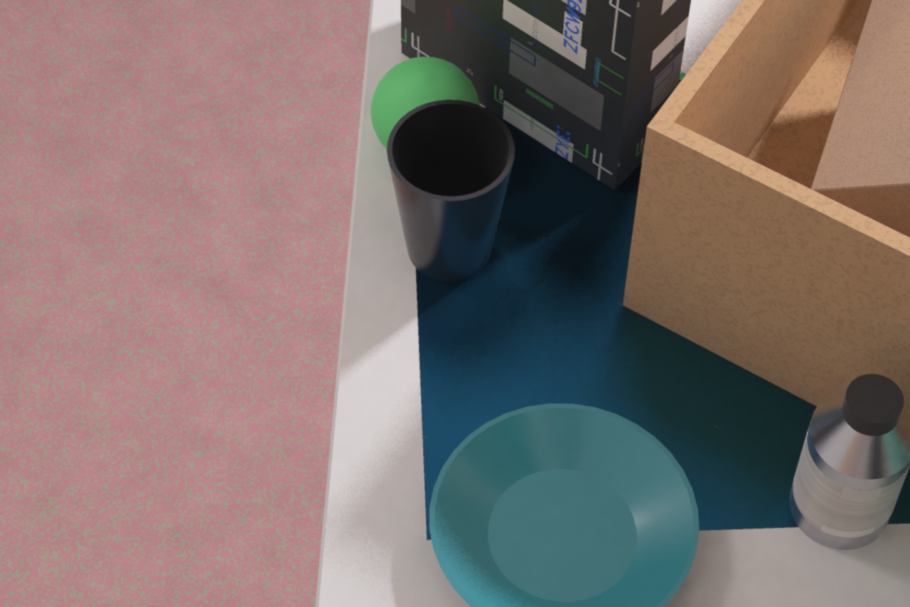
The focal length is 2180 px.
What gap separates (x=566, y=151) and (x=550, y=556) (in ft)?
0.912

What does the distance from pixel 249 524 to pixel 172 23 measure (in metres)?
0.698

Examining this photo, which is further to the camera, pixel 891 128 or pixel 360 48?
pixel 360 48

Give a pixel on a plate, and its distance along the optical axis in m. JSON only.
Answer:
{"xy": [563, 512], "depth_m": 1.211}

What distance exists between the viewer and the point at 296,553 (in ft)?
7.395

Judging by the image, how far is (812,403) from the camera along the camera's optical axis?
1256mm

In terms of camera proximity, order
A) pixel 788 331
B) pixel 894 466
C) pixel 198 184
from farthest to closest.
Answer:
pixel 198 184, pixel 788 331, pixel 894 466

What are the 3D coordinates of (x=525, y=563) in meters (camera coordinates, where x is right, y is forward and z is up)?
(0.038, 1.193, -0.143)

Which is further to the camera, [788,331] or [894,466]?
[788,331]

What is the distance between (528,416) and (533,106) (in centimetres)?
21.6

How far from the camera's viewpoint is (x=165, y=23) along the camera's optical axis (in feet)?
8.702

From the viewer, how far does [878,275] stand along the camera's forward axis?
1134 mm

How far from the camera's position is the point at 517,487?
4.002 feet

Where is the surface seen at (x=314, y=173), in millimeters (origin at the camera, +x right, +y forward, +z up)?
(-163, 2528, 151)

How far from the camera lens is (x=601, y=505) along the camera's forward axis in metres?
1.214

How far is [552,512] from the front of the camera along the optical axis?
121.1 cm

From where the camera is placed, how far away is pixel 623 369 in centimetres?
126.9

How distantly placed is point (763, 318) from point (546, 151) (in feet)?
0.677
